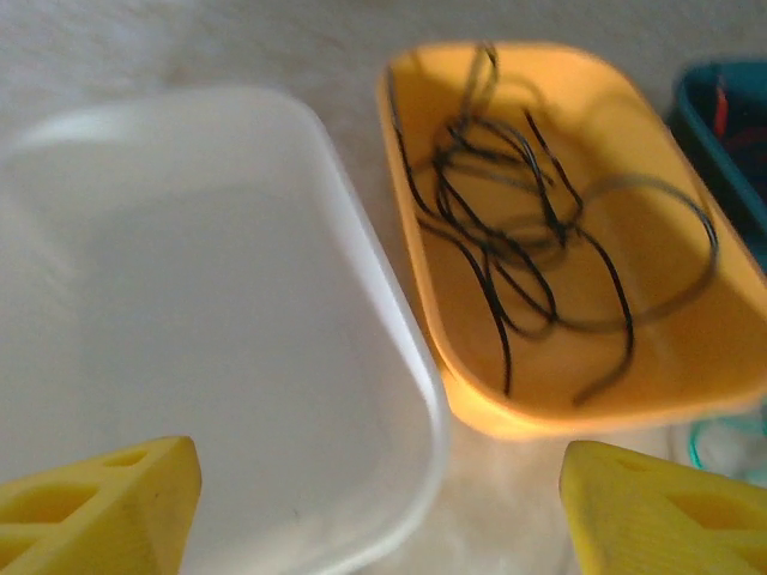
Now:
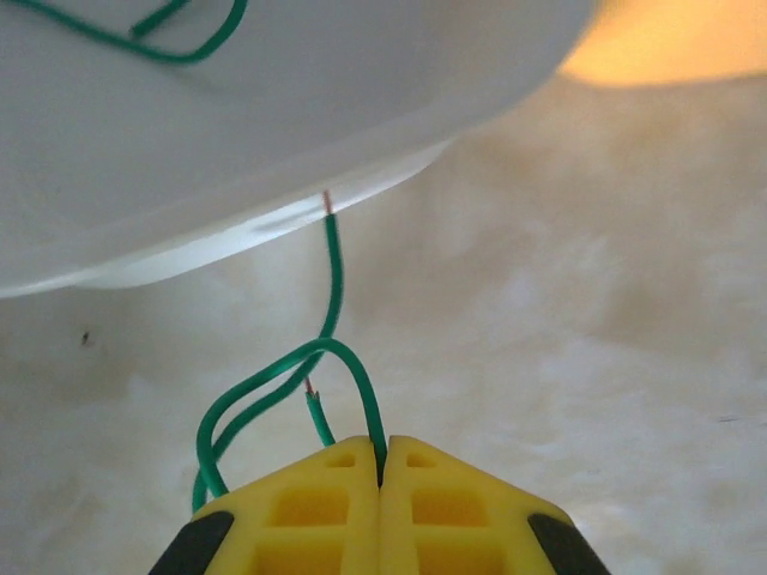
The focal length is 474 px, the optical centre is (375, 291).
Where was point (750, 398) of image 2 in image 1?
out of view
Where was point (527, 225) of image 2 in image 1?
[450, 540]
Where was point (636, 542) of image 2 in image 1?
out of view
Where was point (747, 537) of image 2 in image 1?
out of view
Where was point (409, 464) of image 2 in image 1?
on the gripper
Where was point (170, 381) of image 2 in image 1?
out of view
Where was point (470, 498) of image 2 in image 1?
on the gripper
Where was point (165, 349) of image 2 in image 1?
out of view
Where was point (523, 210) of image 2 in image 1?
[447, 527]
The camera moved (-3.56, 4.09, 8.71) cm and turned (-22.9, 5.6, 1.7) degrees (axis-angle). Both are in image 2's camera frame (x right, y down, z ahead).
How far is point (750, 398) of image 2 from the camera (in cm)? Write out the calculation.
In image 1: out of view, so can't triangulate
Depth by eye ≈ 15.4 cm
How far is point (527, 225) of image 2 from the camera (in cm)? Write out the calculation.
In image 1: (450, 540)
Lens distortion: small
Corrected for the turn = (450, 540) rotated by (22.9, -5.6, -1.7) degrees = (401, 328)
Shift in x = 401 - 527 = -126 px
Pixels from centre = 401 - 375 = 26 px
Depth = (focal length · move right - pixels from centre · move ahead) / shift = (474 · (-3.56) - 26 · 8.71) / (-126) = (-1687.44 - 226.46) / (-126) = -1913.9 / (-126) = 15.2 cm
